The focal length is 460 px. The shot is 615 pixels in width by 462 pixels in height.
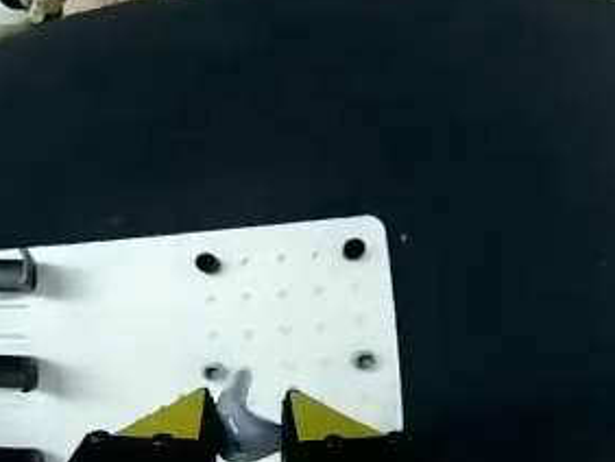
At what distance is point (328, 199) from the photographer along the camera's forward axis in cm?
27.2

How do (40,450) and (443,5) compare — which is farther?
(443,5)

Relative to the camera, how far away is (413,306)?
25.8cm

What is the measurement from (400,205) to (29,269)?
221mm

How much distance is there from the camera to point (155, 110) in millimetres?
286

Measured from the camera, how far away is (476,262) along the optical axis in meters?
0.26

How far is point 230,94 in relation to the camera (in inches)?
11.33

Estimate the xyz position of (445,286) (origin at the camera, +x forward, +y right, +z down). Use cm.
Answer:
(26.0, 8.2, 3.2)

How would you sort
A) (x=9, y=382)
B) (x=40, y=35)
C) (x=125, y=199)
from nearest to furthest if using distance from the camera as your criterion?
(x=9, y=382) → (x=125, y=199) → (x=40, y=35)

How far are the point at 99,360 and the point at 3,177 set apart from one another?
0.15 metres

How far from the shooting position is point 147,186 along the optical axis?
274 mm

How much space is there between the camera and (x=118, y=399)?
0.24m

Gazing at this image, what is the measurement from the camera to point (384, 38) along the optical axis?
0.978 ft

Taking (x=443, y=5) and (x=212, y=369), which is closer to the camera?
(x=212, y=369)

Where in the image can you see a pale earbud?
(240, 432)

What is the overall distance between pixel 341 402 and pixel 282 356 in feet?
0.14

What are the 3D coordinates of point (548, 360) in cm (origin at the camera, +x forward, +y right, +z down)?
(25.0, 15.1, 8.0)

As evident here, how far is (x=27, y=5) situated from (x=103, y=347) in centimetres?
60.5
